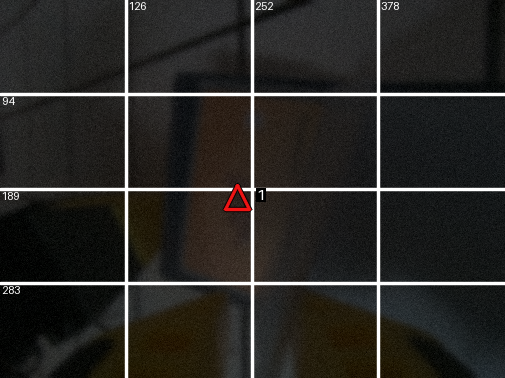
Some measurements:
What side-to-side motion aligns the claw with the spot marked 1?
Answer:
left: 1 centimeter
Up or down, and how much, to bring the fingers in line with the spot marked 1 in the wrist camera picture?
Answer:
up: 1 centimeter
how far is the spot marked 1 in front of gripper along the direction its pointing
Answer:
5 centimeters
